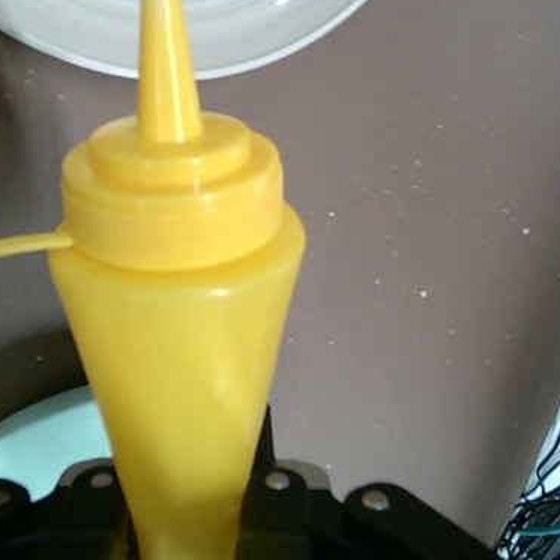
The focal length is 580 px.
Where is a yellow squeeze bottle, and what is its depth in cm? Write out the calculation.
Position in the image: (176, 275)
Edge pixels: (52, 252), (294, 288)
Apparent size = √((294 − 52)² + (288 − 252)²) = 245 px
Actual size ≈ 4.0 cm
Depth = focal length × actual size ÷ apparent size = 580 × 4.0 ÷ 245 = 9.5 cm
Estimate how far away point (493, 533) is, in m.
0.706
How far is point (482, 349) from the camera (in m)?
0.445
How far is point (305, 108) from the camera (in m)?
0.255
